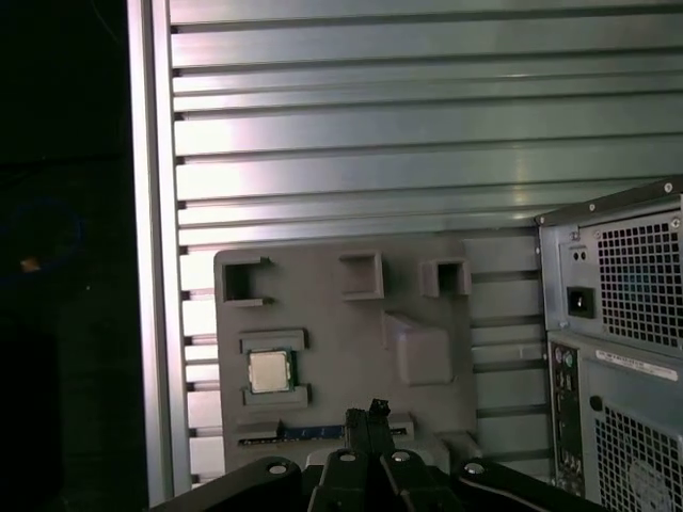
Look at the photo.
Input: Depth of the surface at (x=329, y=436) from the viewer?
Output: 13.5 inches
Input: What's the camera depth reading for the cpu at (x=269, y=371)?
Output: 13.8 inches
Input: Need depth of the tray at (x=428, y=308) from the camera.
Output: 14.5 inches
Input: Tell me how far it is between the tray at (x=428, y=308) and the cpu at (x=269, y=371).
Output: 5.7 inches
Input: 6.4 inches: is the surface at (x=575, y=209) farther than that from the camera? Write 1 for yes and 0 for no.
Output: 1
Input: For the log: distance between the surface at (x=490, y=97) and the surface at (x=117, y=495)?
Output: 54.5 inches
